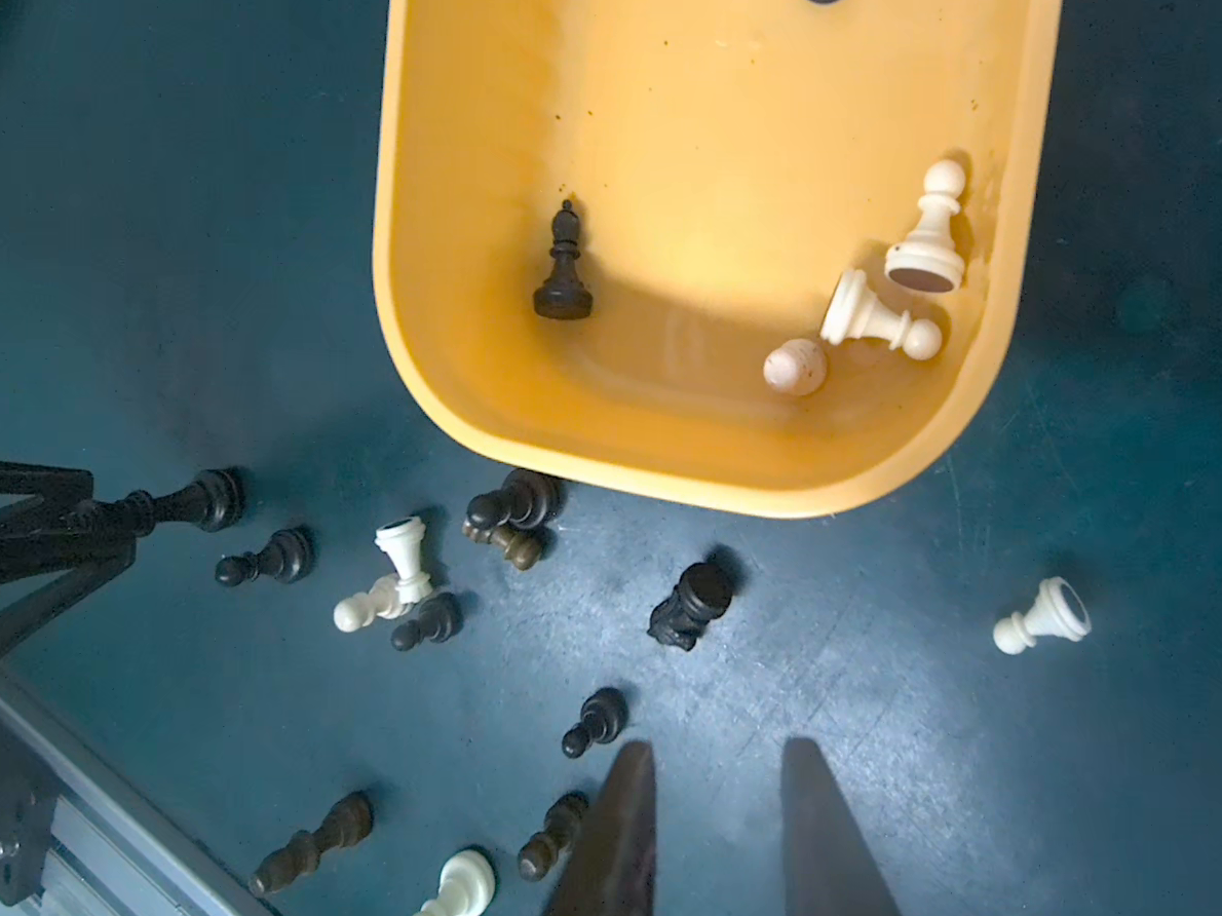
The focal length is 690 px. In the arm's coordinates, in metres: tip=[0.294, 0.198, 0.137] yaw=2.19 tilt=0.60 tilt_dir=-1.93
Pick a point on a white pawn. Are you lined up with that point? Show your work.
White pawn: pixel (467, 882)
Going straight down, the gripper lands at: (842, 581)
Error right in the image ≈ -0.138 m
Error up in the image ≈ -0.118 m
Image right, in the arm's axes = (cos(yaw), sin(yaw)) = (cos(2.19), sin(2.19)) = (-0.580, 0.814)
Image up, in the arm's axes = (-sin(yaw), cos(yaw)) = (-0.814, -0.580)
Move = error right × image right + error up × image up = -0.138 × (-0.580, 0.814) + (-0.118) × (-0.814, -0.580) = (0.176, -0.044) m
New position = tip + move = (0.294, 0.198) + (0.176, -0.044) = (0.470, 0.154) m
Length of the move = √(0.176² + (-0.044)²) = 0.181 m
Lined up (within 0.02 m)? 0.181 ≥ 0.02, so no
